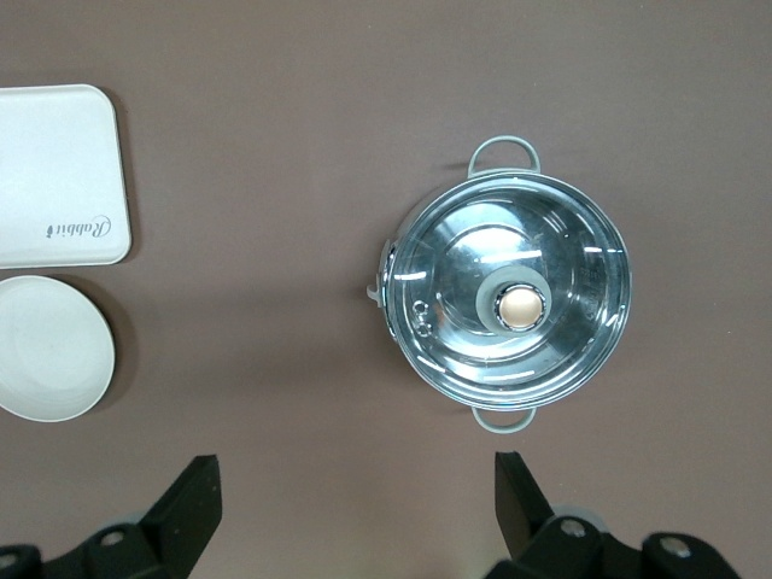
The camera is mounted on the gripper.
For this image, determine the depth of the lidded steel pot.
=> 41.5 cm
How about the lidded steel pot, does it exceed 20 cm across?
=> Yes
